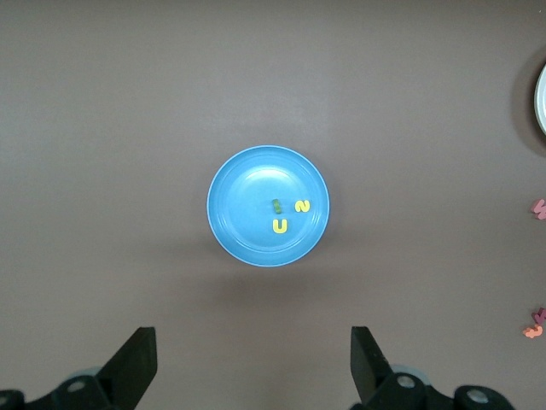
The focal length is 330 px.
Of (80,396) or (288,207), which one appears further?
(288,207)

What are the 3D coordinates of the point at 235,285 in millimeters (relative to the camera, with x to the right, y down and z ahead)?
(-70, 132, 570)

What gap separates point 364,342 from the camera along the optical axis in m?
0.132

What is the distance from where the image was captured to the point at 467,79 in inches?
21.16

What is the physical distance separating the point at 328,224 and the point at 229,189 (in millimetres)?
177

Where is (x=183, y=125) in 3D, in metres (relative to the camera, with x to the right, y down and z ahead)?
(-0.149, -0.135, 0.537)

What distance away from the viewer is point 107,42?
51.8cm

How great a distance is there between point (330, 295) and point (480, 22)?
0.510m

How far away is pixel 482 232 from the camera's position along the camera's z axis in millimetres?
569

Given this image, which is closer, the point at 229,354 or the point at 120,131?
the point at 120,131

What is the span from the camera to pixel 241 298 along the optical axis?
573 millimetres

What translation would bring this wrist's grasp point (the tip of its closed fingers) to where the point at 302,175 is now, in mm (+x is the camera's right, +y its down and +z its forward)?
(54, -117, 379)

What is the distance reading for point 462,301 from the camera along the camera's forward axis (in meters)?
0.583

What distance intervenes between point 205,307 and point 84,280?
8.29 inches

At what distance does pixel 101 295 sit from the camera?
566 millimetres

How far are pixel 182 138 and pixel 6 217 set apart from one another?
32.5 cm

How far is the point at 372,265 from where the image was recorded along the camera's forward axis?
571 mm

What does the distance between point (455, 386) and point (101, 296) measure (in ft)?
2.151

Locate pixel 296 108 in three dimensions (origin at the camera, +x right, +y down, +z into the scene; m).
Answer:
(0.034, -0.162, 0.538)

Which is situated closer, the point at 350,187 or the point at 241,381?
the point at 350,187

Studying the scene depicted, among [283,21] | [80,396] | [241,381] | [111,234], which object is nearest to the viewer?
[80,396]

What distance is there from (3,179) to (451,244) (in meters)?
0.762

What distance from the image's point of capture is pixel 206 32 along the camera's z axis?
20.47 inches

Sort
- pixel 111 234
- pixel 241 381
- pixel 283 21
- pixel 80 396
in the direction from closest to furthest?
pixel 80 396 → pixel 283 21 → pixel 111 234 → pixel 241 381

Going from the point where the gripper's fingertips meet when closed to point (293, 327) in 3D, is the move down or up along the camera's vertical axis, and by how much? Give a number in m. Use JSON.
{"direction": "down", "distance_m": 0.146}

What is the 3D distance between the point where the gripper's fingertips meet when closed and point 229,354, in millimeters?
469

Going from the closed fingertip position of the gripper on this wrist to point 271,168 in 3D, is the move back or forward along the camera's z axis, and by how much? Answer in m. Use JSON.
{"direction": "forward", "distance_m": 0.378}
